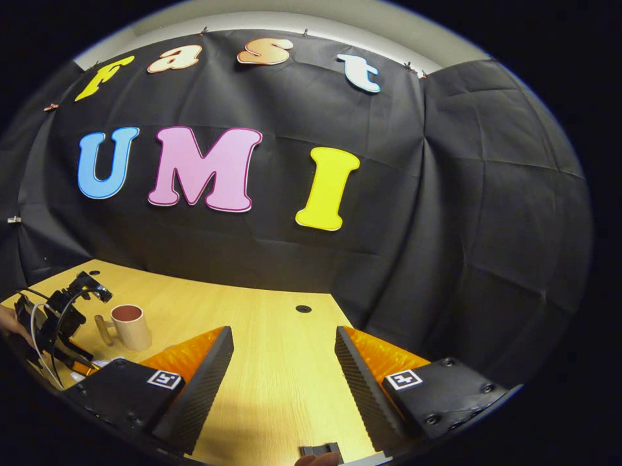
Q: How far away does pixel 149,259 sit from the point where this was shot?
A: around 61.6 centimeters
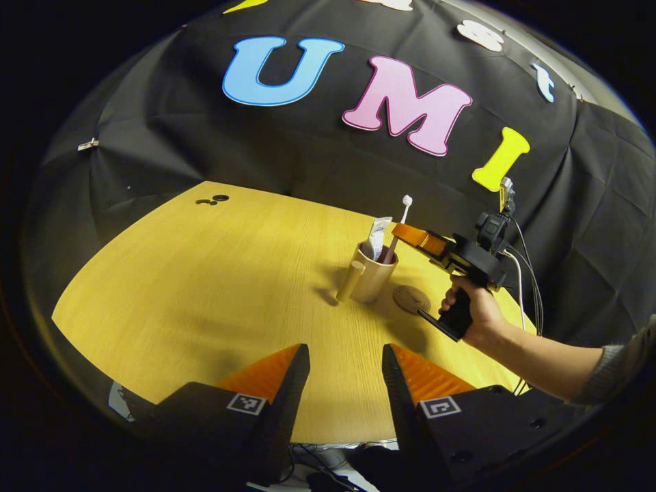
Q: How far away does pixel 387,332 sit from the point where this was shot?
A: around 33.2 centimeters
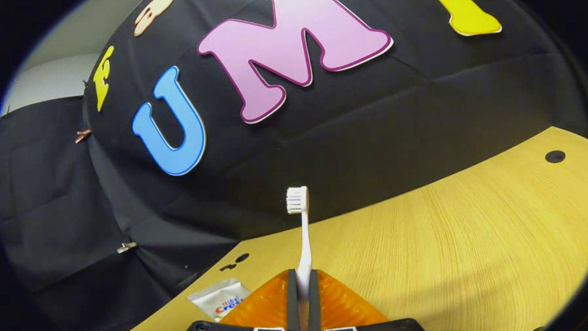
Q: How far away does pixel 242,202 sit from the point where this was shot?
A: around 59.6 centimeters
